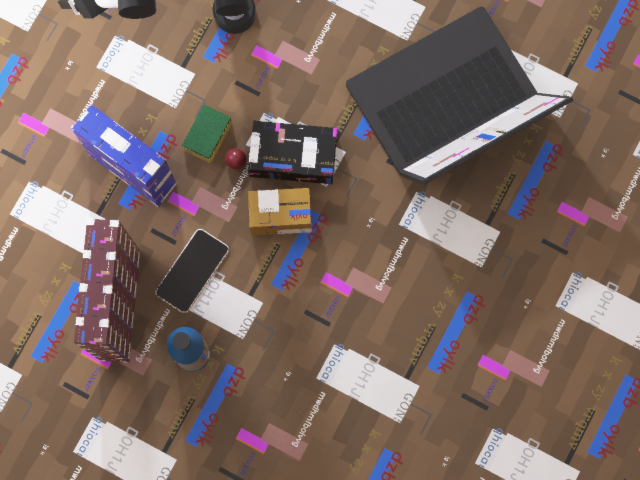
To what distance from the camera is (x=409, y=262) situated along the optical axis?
272.6 centimetres

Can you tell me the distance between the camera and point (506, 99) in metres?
2.773

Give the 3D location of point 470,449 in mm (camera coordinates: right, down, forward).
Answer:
(273, 381, 2659)

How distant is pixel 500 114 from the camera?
2.763 m

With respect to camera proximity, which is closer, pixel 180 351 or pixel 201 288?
pixel 180 351

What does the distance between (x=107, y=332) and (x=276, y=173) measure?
18.86 inches

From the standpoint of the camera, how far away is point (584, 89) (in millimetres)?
2787

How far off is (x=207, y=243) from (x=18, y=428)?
1.586ft

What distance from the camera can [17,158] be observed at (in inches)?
109.17

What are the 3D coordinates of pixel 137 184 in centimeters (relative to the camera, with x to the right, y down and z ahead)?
(-33.1, -10.1, 265.4)

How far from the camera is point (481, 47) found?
279.3 cm

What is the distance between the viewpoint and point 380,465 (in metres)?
2.655

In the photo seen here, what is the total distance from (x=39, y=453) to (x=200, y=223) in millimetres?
515

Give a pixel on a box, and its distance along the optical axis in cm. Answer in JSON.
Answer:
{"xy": [292, 152], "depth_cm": 270.6}

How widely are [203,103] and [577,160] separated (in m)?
0.717

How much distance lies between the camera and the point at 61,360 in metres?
2.698

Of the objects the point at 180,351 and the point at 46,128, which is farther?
the point at 46,128
